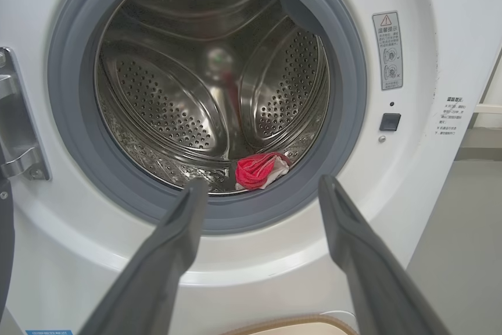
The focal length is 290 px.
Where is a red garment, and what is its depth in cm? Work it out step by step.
Pixel: (255, 164)
Edges: (237, 183), (278, 153)
Size in the image = sqrt((278 - 237)^2 + (183 - 153)^2) = 51 px
True size ≈ 7.1 cm
Distance = focal length * true size / size in the image = 290 * 7.1 / 51 = 40.4 cm
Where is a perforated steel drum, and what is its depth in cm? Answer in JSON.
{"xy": [211, 73], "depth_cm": 61.1}
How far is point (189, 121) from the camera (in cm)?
64.5
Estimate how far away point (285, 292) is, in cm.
40.0
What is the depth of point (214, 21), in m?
0.545
